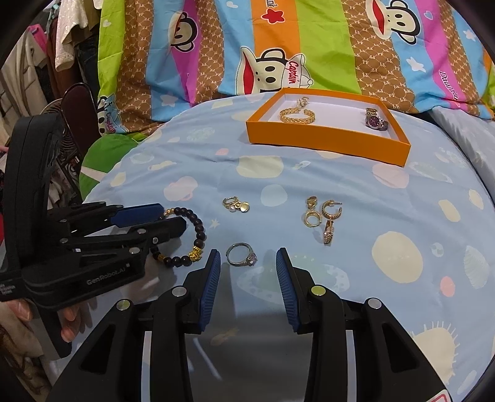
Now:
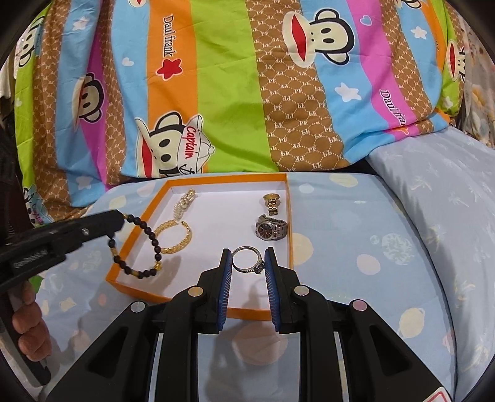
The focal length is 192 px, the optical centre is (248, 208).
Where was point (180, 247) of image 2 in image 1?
[309, 121]
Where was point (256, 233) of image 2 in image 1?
[367, 124]
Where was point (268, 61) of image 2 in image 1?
[356, 27]
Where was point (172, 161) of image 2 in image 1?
[276, 83]
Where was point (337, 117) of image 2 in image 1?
[408, 79]
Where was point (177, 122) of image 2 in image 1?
[280, 56]
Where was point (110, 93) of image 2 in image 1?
[205, 29]
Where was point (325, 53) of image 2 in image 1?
[399, 32]
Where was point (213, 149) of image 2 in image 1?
[312, 81]
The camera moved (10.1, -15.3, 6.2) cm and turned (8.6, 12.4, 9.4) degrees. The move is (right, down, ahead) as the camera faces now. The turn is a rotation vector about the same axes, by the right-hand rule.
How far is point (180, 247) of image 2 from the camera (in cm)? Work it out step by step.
Same point in image 1: (309, 121)
Lens distortion: too large to triangulate
Depth ≈ 23.8 cm
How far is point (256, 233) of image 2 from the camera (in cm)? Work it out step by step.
Same point in image 1: (367, 124)
Lens distortion: too large to triangulate
Depth ≈ 23.7 cm
